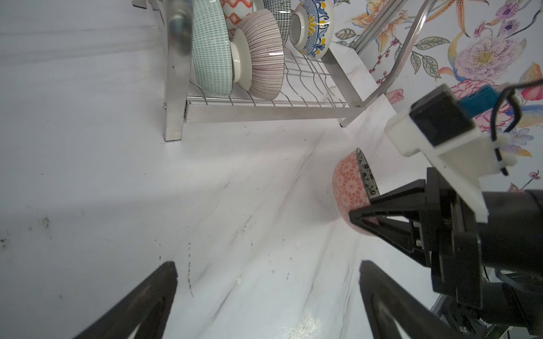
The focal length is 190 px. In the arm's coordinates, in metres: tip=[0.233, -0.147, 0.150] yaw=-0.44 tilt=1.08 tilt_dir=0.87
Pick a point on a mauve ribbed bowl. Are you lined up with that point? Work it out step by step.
Mauve ribbed bowl: at (264, 58)
Spot straight below the gripper: (210, 284)
Offset right in the image ≈ 0.014 m
Offset up in the image ≈ 0.234 m
Image right, in the arm's axes = (cos(yaw), sin(yaw)) = (cos(-0.44), sin(-0.44)) = (0.905, -0.426)
Image up, in the arm's axes = (-sin(yaw), cos(yaw)) = (0.426, 0.905)
Move = offset right · image right + offset up · image up = 0.014 · (0.905, -0.426) + 0.234 · (0.426, 0.905) = (0.112, 0.206) m
Target = tip + move = (0.233, -0.147) + (0.112, 0.206) = (0.345, 0.059) m
Length of the move = √(0.112² + 0.206²) = 0.234 m
Lined up (within 0.02 m)? 0.234 ≥ 0.02, so no
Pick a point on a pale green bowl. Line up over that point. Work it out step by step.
Pale green bowl: at (211, 46)
Spot straight below the gripper: (210, 284)
Offset right in the image ≈ -0.051 m
Offset up in the image ≈ 0.204 m
Image right, in the arm's axes = (cos(yaw), sin(yaw)) = (cos(-0.44), sin(-0.44)) = (0.905, -0.426)
Image up, in the arm's axes = (-sin(yaw), cos(yaw)) = (0.426, 0.905)
Move = offset right · image right + offset up · image up = -0.051 · (0.905, -0.426) + 0.204 · (0.426, 0.905) = (0.041, 0.206) m
Target = tip + move = (0.233, -0.147) + (0.041, 0.206) = (0.274, 0.059) m
Length of the move = √(0.041² + 0.206²) = 0.210 m
Lined up before the move (within 0.02 m)? 0.210 ≥ 0.02, so no
